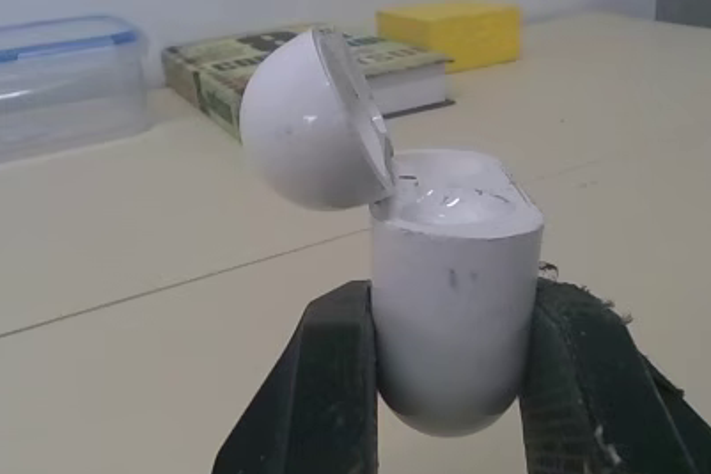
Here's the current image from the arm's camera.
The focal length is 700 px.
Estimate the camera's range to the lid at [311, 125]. 7.4 centimeters
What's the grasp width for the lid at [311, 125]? 1.6 centimeters
